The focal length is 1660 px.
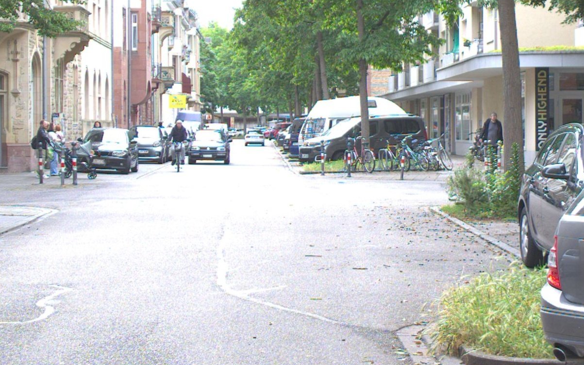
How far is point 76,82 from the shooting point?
58.2 meters

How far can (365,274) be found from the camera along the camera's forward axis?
1608 cm

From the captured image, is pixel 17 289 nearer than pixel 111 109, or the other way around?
pixel 17 289

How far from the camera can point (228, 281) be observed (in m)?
15.7

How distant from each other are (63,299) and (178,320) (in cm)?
199

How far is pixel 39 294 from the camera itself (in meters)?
14.8

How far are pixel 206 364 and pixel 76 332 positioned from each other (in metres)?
1.93

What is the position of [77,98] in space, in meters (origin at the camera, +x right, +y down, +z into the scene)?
(-7.53, -2.94, 58.40)

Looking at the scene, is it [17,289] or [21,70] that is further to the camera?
[21,70]

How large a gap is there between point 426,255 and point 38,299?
5558mm

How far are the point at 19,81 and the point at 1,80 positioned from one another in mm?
569

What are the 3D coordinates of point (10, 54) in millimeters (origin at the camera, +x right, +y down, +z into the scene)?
(-8550, -3872, 50457)

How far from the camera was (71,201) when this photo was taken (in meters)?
32.4

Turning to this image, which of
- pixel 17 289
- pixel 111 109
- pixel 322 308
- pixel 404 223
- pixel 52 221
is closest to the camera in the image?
pixel 322 308

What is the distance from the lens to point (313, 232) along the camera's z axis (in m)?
22.0

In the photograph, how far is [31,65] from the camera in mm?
50965

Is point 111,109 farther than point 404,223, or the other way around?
point 111,109

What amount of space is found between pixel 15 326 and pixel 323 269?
4914mm

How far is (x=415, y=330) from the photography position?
39.1 feet

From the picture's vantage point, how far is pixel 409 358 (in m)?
10.7

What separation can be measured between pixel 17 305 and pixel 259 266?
12.7ft

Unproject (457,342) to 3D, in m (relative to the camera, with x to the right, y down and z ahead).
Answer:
(1.05, 1.01, 10.59)

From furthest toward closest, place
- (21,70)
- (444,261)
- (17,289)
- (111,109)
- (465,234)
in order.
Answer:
(111,109) > (21,70) > (465,234) > (444,261) > (17,289)
